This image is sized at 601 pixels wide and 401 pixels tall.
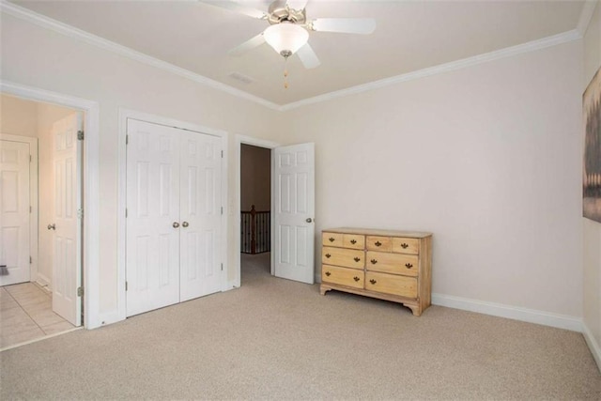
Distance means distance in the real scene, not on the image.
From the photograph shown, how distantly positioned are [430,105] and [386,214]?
1428 mm

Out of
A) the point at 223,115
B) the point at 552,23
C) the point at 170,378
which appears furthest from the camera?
the point at 223,115

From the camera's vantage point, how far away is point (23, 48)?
263cm

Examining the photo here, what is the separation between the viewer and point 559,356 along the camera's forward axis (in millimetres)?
2463

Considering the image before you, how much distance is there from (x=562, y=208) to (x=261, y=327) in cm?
310

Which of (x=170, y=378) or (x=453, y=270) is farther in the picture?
(x=453, y=270)

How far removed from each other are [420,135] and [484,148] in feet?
2.36

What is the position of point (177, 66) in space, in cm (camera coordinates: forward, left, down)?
(367, 142, -156)

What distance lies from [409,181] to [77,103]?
3627 millimetres

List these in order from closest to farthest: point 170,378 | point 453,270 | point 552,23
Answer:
point 170,378 → point 552,23 → point 453,270

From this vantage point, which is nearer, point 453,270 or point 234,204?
point 453,270

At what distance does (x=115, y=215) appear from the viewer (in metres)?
3.20

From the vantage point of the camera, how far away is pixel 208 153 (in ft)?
13.4

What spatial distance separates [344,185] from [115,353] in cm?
324

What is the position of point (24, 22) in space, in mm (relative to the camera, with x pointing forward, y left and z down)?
(2629, 2291, -1483)

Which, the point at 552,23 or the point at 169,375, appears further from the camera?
the point at 552,23

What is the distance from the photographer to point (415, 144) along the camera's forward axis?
153 inches

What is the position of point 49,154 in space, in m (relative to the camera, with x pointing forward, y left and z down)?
(4.30, 3.42, -0.63)

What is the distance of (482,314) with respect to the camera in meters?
3.39

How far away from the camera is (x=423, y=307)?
3.46 m

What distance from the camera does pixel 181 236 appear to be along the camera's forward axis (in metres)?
3.80

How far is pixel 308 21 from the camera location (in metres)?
2.26

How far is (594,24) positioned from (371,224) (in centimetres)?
281
